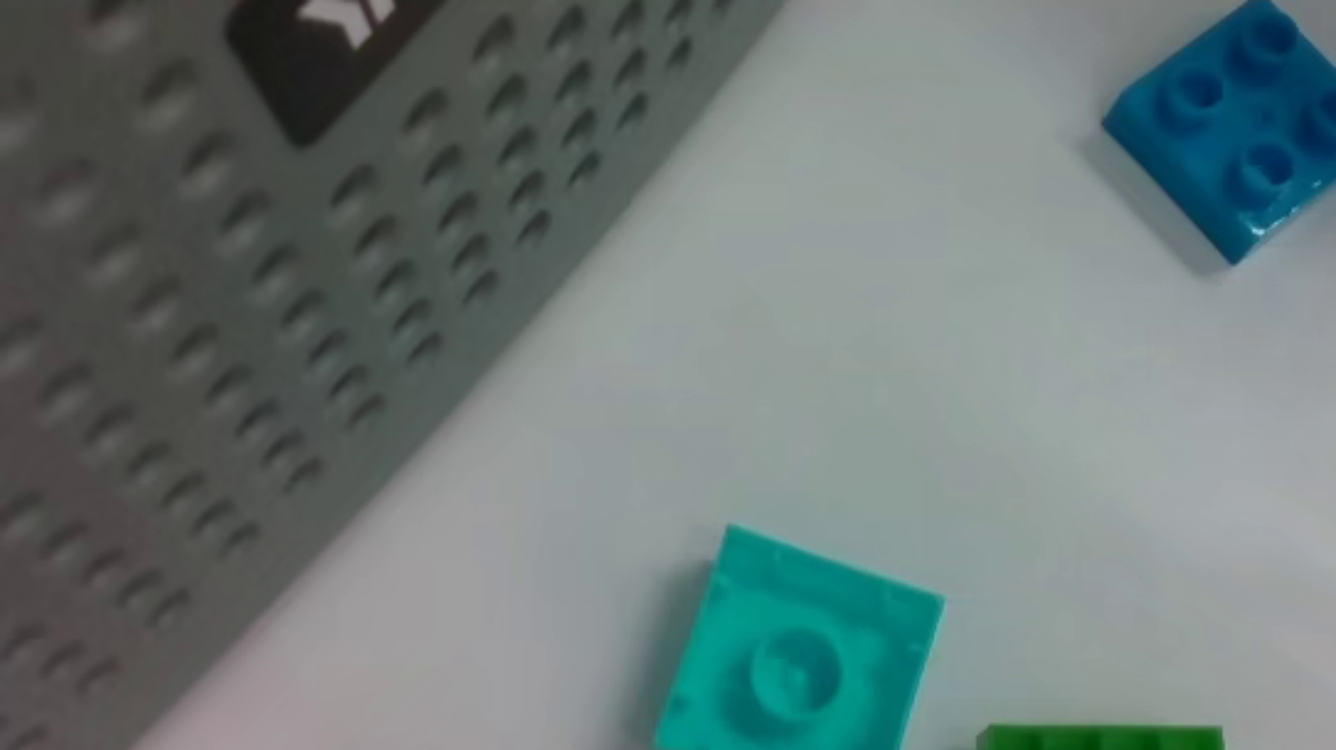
Q: Let's figure out how wide the blue block near x=1246, y=127 is. No need to be exact. Tell me briefly.
A: About 3 cm.
Q: Work out how far the blue block near x=1246, y=127 is from the camera's viewpoint. No need to be exact. Answer in a sentence.
A: It's roughly 23 cm from the lens.
